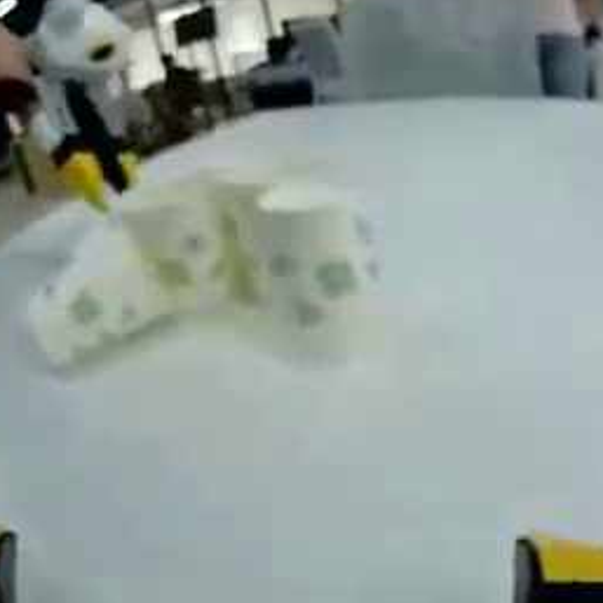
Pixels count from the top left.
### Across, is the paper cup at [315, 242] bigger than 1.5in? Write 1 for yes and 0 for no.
1

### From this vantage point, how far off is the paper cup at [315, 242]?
It's 230mm away.

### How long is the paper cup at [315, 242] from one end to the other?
I make the paper cup at [315, 242] about 91mm.

